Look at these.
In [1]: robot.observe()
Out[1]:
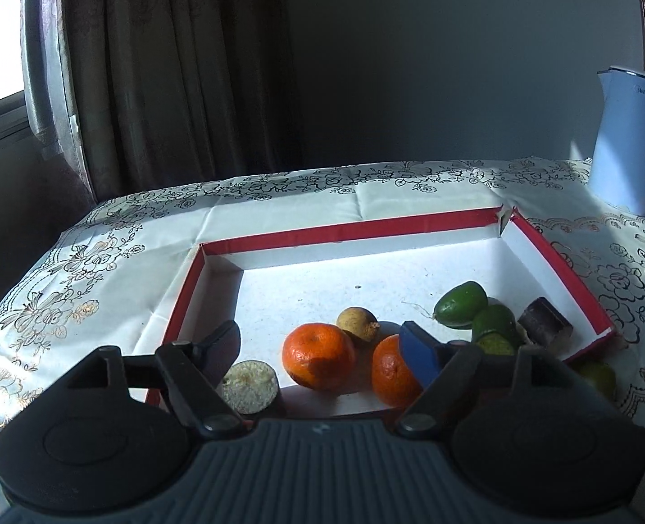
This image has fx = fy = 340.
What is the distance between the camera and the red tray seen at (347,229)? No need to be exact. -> 319mm.
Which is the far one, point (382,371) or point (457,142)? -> Point (457,142).
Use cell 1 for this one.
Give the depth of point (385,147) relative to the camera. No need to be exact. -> 1175mm.
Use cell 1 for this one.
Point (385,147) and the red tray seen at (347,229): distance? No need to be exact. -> 965mm.
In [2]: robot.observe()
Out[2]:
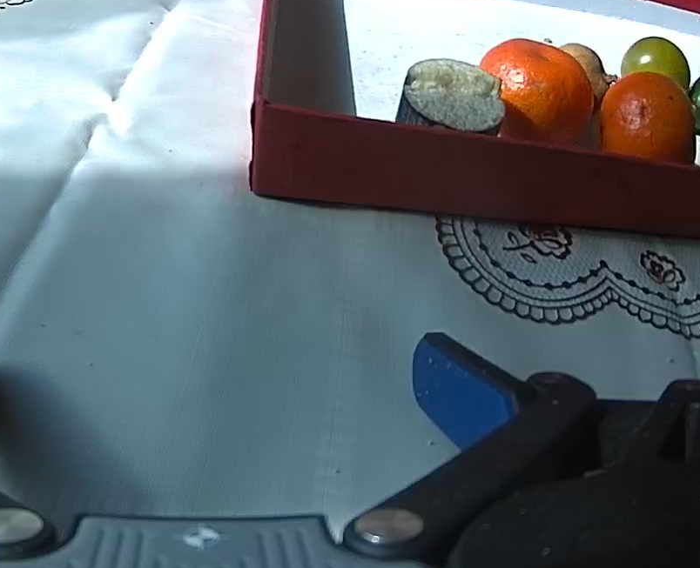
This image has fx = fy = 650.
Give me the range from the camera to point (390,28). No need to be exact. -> 289mm.
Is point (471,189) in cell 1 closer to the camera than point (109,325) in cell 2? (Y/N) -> N.
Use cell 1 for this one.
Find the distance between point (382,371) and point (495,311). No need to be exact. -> 102mm.
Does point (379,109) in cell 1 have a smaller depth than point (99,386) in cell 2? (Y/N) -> N.
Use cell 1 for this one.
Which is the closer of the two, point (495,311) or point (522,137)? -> Point (495,311).
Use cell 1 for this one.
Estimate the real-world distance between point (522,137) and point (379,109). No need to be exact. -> 545mm.
